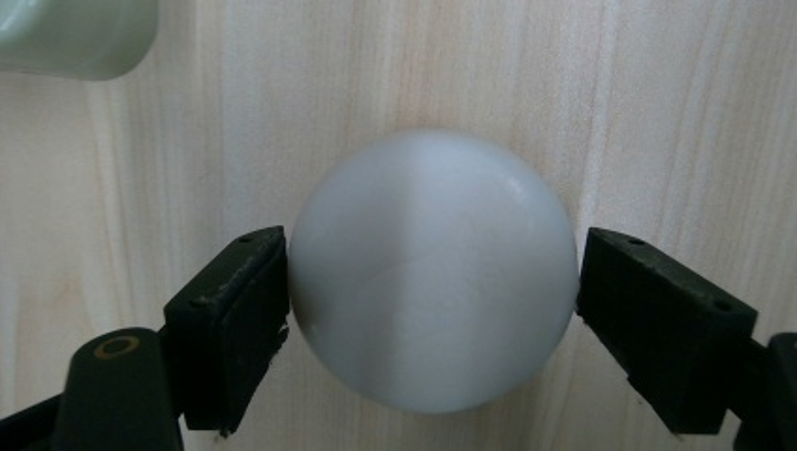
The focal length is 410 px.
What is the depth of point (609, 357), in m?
0.127
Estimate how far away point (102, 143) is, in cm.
12.2
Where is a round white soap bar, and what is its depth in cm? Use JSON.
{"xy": [435, 271], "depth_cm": 7.3}
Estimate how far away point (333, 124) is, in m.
0.117
